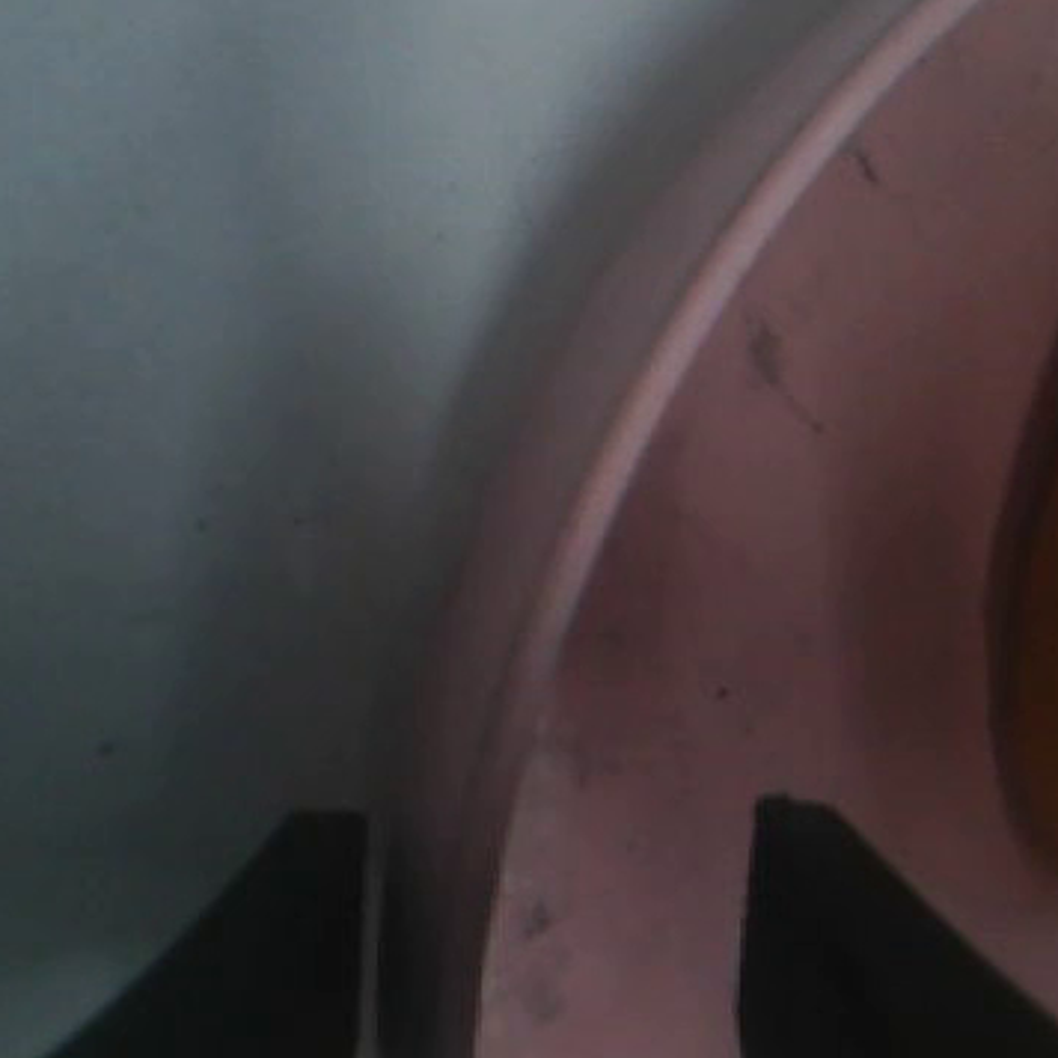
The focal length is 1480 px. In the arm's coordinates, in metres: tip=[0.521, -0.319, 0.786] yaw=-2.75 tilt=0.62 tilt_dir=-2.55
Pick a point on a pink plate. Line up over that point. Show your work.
Pink plate: pixel (723, 601)
Spot straight below the gripper: (419, 819)
Offset right in the image ~ 0.031 m
Offset up in the image ~ 0.017 m
Image right, in the arm's axes = (cos(yaw), sin(yaw)) = (cos(-2.75), sin(-2.75)) = (-0.924, -0.382)
Image up, in the arm's axes = (-sin(yaw), cos(yaw)) = (0.382, -0.924)
Move = offset right * image right + offset up * image up = 0.031 * (-0.924, -0.382) + 0.017 * (0.382, -0.924) = (-0.022, -0.028) m
Target = tip + move = (0.521, -0.319) + (-0.022, -0.028) = (0.499, -0.347) m
Length of the move = sqrt((-0.022)**2 + (-0.028)**2) = 0.036 m
Already lined up (within 0.02 m)? 0.036 >= 0.02, so no
